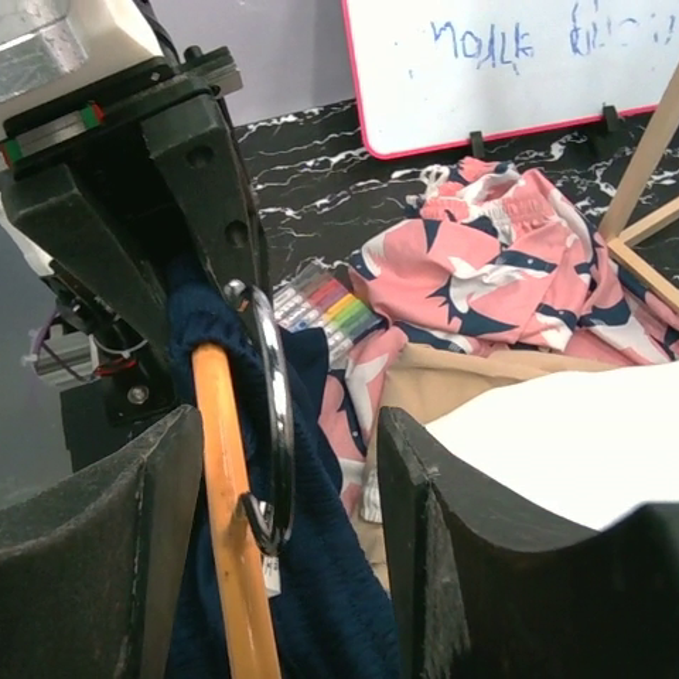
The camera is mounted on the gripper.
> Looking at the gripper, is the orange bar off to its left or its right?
To bring the tool in line with the orange bar, nudge it left.
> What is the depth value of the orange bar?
In camera coordinates, the orange bar has a depth of 15.5cm.
